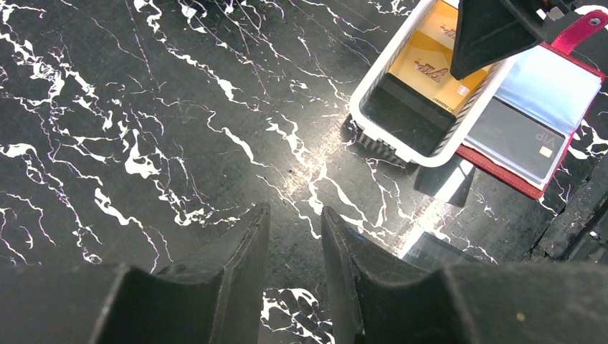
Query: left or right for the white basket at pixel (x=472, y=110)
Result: Right.
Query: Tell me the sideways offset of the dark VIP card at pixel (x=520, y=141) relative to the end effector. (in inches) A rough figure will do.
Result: 9 in to the right.
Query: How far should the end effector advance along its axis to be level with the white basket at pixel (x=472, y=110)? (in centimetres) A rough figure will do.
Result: Approx. 15 cm.
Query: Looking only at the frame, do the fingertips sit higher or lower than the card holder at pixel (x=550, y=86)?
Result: Lower.
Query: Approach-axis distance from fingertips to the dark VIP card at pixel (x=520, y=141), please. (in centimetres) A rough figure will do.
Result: Approx. 14 cm.
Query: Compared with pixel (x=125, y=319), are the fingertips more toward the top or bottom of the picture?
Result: Top.
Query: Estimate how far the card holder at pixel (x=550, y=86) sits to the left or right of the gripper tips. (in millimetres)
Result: 265 mm to the right.
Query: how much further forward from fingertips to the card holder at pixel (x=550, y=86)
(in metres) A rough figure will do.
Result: Approx. 0.19 m.
